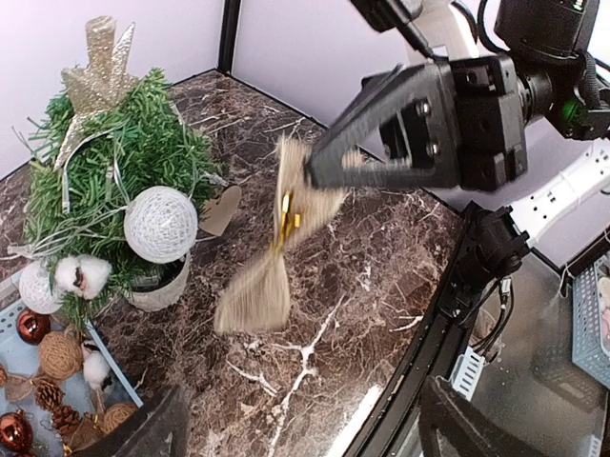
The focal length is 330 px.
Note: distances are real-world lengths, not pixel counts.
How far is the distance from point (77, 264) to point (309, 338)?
28.6cm

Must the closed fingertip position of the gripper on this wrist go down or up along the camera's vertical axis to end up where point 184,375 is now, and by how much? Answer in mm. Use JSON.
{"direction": "down", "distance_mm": 116}

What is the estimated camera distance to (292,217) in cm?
14.6

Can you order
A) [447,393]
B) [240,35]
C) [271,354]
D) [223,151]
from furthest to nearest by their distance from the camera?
[240,35] → [223,151] → [271,354] → [447,393]

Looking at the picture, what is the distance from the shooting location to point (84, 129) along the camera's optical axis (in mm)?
167

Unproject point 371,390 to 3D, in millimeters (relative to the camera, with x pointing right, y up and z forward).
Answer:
(94, -203, 371)

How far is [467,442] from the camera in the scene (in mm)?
61

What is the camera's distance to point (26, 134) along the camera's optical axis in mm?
459

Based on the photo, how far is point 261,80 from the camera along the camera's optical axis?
80.6 centimetres

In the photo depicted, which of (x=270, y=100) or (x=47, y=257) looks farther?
(x=270, y=100)

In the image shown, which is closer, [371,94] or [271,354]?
[371,94]

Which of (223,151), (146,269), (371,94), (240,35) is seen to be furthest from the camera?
(240,35)

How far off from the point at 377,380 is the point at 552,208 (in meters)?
0.333

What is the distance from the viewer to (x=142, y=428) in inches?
2.55

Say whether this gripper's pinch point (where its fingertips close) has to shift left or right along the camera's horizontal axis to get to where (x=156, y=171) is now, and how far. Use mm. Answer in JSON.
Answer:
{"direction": "left", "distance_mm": 106}

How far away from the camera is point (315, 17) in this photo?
61.4 centimetres

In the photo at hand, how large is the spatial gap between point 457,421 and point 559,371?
0.604 m

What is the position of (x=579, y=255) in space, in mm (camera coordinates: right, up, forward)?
(628, -58, 534)

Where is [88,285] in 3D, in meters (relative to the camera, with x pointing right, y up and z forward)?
(-0.162, -0.043, 0.216)

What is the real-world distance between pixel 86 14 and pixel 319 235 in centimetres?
58.9

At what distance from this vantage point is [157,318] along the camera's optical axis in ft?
1.226

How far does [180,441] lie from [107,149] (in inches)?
6.92

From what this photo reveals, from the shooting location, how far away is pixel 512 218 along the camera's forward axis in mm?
393

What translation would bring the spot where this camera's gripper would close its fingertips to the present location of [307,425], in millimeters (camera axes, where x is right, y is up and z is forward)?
(10, -172, 240)

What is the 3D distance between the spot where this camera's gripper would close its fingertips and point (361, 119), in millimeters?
118

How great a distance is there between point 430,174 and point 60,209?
0.803 ft

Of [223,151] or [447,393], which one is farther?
[223,151]
